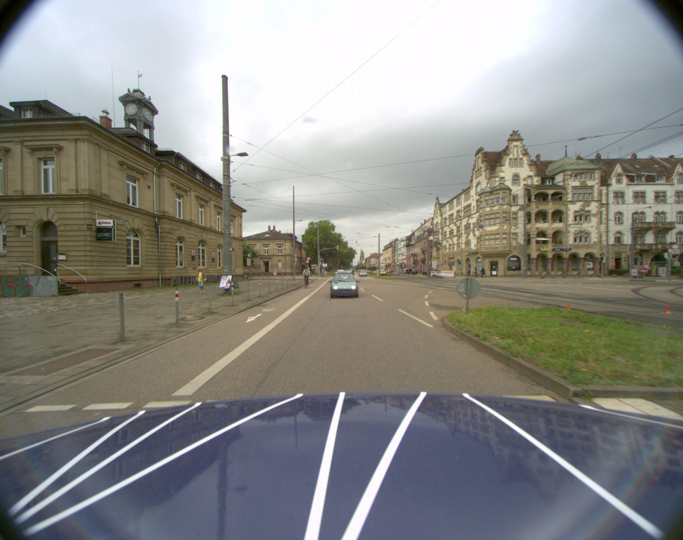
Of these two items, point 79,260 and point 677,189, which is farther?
point 677,189

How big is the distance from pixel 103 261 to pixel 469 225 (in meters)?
55.5

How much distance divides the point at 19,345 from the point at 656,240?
72457 millimetres

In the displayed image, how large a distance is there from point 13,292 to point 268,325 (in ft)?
52.8

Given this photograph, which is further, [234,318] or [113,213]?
[113,213]

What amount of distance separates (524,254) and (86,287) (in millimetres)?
54829

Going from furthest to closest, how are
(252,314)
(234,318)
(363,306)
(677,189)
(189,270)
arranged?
(677,189)
(189,270)
(363,306)
(252,314)
(234,318)

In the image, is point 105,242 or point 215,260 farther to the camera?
point 215,260

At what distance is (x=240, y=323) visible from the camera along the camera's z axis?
8050 millimetres

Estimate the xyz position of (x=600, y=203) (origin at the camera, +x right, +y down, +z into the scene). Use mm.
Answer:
(42441, -11357, 39579)

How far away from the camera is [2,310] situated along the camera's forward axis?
31.8ft

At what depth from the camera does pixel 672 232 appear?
136 ft

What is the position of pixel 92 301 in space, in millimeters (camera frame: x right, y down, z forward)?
(-12819, 1453, 12270)

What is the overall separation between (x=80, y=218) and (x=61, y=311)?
8.00 meters

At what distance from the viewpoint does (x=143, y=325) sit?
24.8 feet

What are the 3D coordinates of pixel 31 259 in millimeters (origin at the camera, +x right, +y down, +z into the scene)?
(-18771, -781, 14452)

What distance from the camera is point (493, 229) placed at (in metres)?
42.1

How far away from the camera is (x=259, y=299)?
13619 millimetres

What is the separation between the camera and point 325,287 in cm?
2382

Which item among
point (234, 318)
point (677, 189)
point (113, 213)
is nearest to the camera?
point (234, 318)

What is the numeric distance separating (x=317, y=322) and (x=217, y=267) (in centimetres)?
2363

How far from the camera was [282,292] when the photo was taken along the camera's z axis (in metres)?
17.9

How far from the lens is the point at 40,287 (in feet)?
41.8
